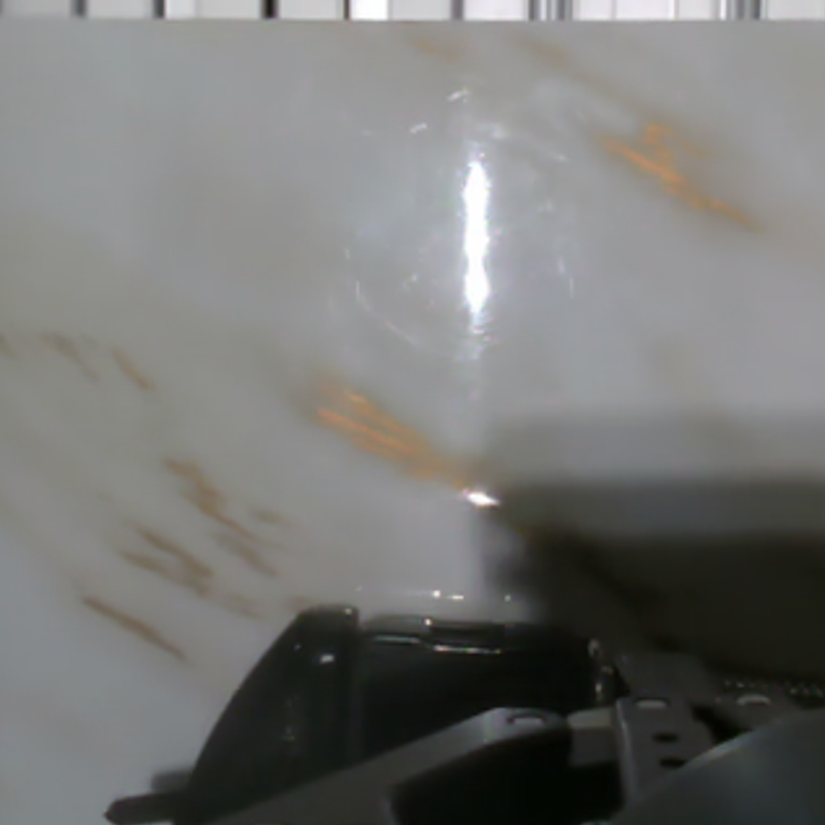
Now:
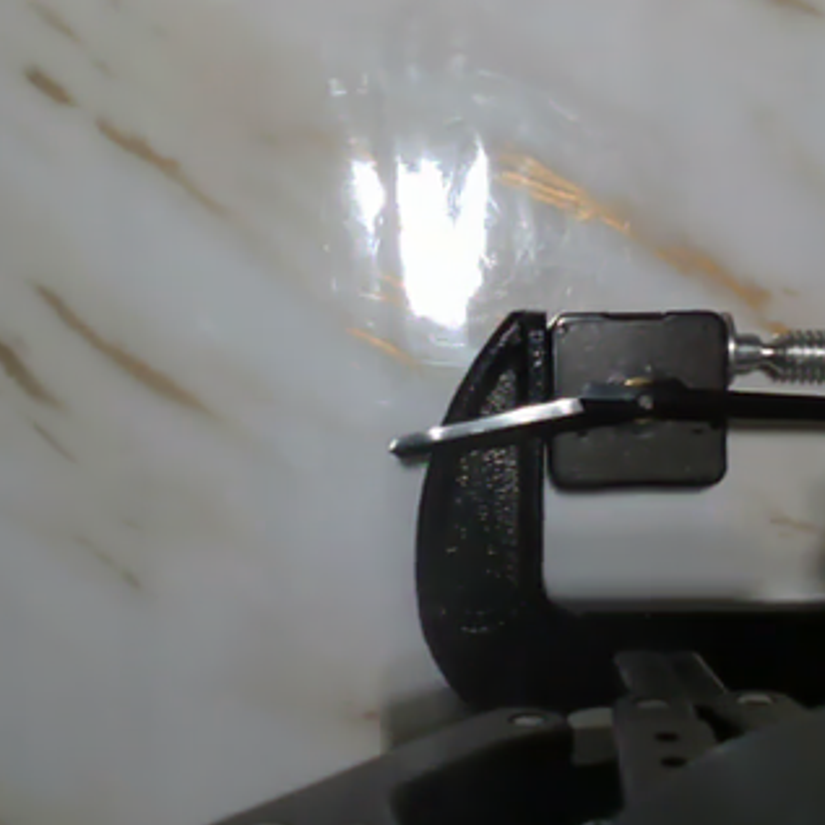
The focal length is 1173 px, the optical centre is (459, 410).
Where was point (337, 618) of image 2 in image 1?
out of view
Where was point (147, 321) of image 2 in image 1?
out of view
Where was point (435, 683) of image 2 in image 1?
out of view
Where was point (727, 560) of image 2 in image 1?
out of view
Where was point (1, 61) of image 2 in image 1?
out of view
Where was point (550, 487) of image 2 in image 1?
out of view
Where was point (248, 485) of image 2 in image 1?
out of view
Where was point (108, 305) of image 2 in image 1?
out of view
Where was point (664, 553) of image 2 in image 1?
out of view
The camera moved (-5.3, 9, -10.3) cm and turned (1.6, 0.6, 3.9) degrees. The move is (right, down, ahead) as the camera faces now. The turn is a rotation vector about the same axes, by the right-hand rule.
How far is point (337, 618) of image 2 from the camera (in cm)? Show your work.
In image 1: out of view, so can't triangulate
Depth by eye ≈ 39.6 cm
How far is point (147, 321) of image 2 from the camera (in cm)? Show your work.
In image 1: out of view, so can't triangulate
Depth by eye ≈ 39.5 cm
